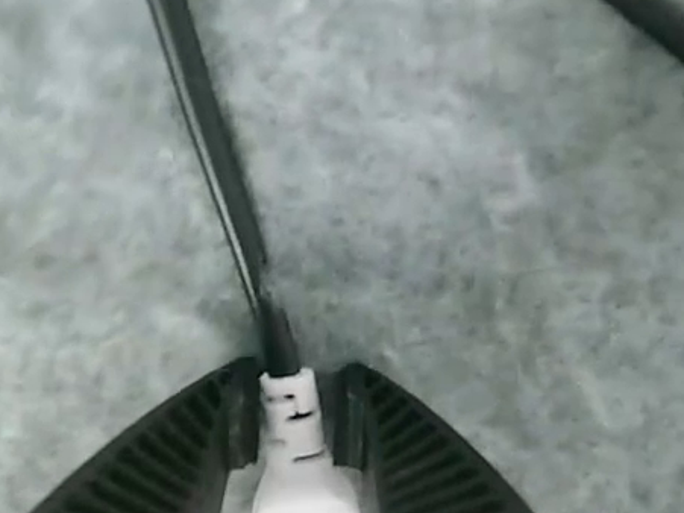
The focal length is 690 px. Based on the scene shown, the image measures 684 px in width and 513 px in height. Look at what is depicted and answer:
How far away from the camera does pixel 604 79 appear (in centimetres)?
11.6

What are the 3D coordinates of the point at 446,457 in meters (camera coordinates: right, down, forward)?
(0.015, 0.030, 0.103)

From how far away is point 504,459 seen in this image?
13.6cm

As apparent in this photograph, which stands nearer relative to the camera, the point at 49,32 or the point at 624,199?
the point at 49,32

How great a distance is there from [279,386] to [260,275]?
20mm

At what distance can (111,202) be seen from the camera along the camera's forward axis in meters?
0.111

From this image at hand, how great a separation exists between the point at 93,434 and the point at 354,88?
3.00 inches

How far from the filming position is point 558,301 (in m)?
0.127

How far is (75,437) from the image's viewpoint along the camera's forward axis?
4.77 inches

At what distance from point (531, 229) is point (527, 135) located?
0.016m

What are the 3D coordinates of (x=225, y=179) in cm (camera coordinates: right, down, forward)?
(-1.9, -1.2, 11.0)

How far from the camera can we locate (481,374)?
0.425ft

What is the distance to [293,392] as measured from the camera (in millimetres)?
120

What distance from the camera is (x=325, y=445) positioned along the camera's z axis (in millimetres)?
124

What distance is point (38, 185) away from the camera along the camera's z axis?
10.9 centimetres

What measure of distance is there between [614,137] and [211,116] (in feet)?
0.220

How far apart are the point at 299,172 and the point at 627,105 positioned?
55 millimetres

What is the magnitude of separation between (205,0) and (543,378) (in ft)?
0.292

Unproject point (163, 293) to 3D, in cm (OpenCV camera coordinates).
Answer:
(-3.1, 0.6, 11.7)

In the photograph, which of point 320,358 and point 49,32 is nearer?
point 49,32
